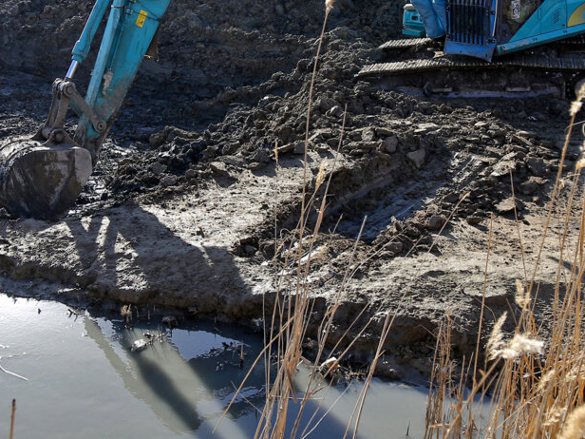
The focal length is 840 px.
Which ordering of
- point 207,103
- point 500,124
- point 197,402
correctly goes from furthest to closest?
point 207,103 → point 500,124 → point 197,402

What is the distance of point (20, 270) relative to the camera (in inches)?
255

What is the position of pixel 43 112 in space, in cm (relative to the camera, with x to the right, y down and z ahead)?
(-348, -149, 1159)

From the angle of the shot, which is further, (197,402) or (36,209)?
(36,209)

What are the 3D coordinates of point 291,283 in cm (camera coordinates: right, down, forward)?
(-1, 45, 603)

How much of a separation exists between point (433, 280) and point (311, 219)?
180cm

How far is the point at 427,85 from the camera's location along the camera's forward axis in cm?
1110

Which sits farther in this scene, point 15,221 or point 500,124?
point 500,124

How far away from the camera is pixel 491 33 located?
1046 cm

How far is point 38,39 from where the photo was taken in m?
13.8

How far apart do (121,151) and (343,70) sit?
3.35 m

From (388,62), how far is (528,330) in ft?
31.5

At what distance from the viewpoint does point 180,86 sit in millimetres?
12759

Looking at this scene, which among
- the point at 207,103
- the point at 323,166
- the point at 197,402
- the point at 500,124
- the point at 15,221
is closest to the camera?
the point at 323,166

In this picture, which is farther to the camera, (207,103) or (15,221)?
(207,103)

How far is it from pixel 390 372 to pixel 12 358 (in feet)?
8.00

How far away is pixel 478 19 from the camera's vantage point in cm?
1060

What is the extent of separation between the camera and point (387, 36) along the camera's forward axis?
44.5 feet

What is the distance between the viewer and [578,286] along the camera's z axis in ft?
7.48

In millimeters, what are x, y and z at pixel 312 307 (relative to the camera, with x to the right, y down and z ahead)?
(136, 581, 5674)

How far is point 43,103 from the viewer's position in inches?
472

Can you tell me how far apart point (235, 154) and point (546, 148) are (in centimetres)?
327

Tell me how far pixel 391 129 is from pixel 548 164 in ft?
5.14
